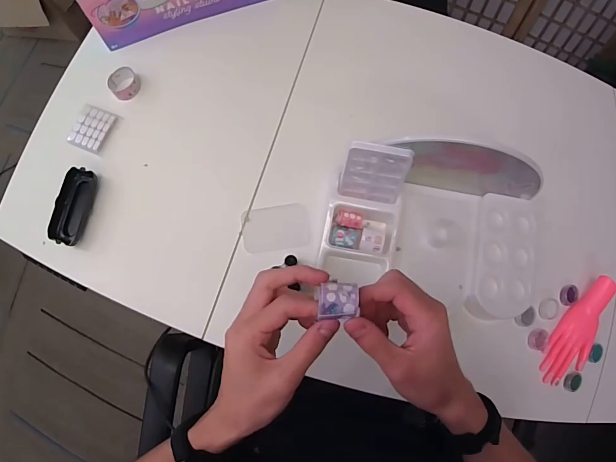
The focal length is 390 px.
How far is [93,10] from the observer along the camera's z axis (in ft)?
1.491

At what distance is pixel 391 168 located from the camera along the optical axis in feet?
1.385

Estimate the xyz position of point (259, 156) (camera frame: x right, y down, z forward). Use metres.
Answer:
(-0.065, -0.101, 0.522)

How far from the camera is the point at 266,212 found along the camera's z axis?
19.95 inches

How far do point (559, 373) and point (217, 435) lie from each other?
0.475 m

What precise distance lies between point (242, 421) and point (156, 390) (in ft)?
0.861

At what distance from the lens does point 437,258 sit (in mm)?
474

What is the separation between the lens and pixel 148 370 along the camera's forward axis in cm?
49.1

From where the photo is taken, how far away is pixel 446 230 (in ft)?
1.571

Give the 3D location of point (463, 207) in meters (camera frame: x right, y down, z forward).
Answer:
(0.208, -0.026, 0.494)

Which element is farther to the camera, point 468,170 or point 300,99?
point 300,99

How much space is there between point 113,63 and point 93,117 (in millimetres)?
109

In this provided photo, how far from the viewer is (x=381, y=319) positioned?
0.342 meters

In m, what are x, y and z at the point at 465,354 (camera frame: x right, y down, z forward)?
(0.220, 0.174, 0.492)

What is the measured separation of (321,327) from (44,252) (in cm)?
45.3

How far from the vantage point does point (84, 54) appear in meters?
0.551

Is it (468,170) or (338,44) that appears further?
(338,44)

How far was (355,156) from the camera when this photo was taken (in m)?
0.413

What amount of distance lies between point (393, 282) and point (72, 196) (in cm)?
46.2

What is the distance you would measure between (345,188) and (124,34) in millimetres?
444
